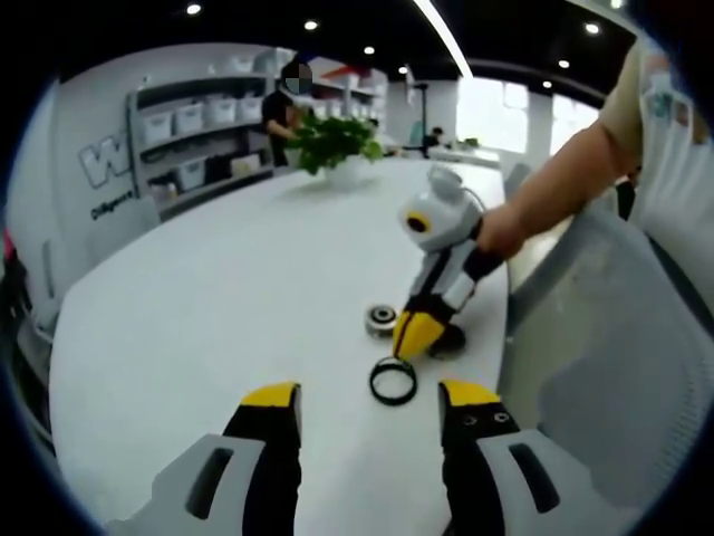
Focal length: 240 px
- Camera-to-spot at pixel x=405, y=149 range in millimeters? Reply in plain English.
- Maybe 1846 millimeters.
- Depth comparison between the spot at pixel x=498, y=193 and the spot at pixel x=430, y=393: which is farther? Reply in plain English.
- The spot at pixel x=498, y=193 is further.
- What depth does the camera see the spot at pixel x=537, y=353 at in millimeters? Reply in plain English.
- The spot at pixel x=537, y=353 sits about 221 millimeters away.
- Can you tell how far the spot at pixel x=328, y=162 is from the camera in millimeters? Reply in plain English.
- Its depth is about 773 millimeters.
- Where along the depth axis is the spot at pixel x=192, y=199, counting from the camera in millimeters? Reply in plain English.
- Close to 1880 millimeters.
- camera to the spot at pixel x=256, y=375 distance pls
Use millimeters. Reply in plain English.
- 219 millimeters.
